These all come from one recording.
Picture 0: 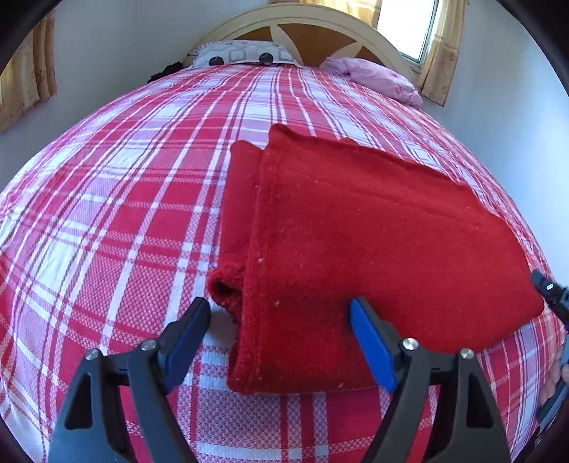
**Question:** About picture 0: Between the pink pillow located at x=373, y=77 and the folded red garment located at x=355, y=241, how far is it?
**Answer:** 124.6 cm

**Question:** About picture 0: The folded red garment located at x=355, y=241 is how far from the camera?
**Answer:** 13.8 cm

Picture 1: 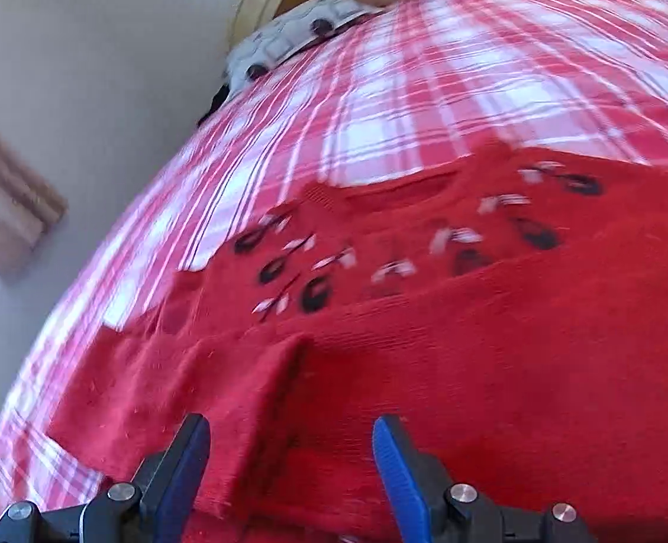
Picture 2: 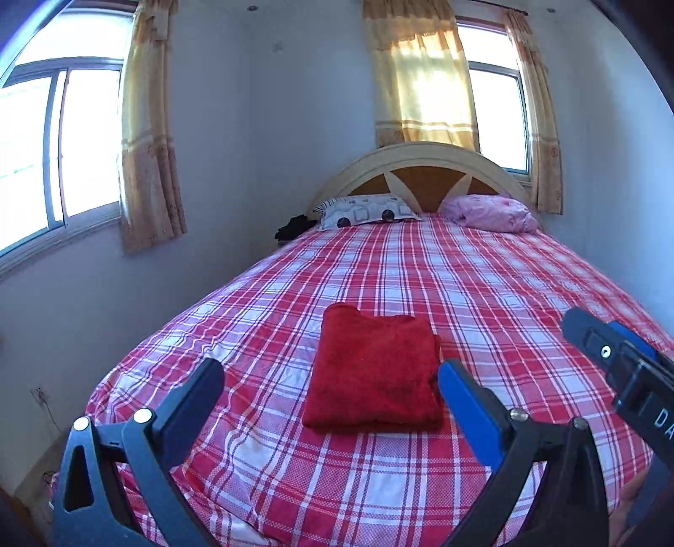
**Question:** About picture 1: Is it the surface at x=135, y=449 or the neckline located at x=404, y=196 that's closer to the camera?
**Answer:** the surface at x=135, y=449

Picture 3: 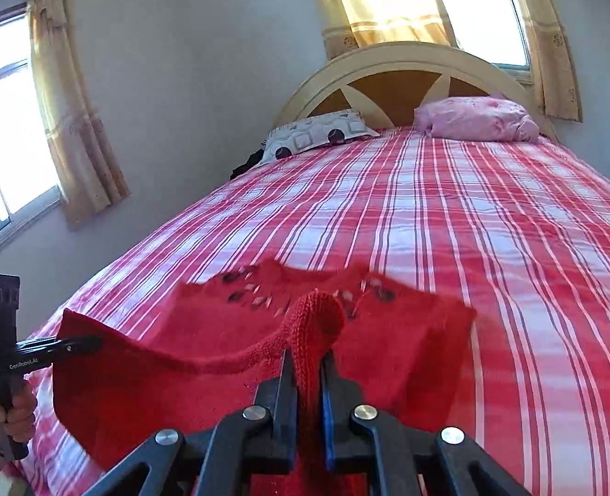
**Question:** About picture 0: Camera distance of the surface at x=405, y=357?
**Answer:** 6.2 cm

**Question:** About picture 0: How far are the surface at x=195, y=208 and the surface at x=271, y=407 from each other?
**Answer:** 14.9 cm

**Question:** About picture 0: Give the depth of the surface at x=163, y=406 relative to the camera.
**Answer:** 4.0 cm

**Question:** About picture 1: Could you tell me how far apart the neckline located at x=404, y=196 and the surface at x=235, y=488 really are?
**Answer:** 20.1 cm

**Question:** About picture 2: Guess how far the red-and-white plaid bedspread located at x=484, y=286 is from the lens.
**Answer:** 64.5 cm

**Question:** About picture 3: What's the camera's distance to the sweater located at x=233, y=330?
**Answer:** 33.1 cm

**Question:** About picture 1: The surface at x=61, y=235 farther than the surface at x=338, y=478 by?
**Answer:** 108.2 cm

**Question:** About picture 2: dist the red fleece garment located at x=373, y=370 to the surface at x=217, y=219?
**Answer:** 168.8 cm

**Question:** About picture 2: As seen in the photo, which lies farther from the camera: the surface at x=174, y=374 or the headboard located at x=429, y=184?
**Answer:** the headboard located at x=429, y=184

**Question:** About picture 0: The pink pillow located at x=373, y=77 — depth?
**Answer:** 85.2 cm

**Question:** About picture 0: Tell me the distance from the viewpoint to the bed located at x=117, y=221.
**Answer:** 14.5 cm

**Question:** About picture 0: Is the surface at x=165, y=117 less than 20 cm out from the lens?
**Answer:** no

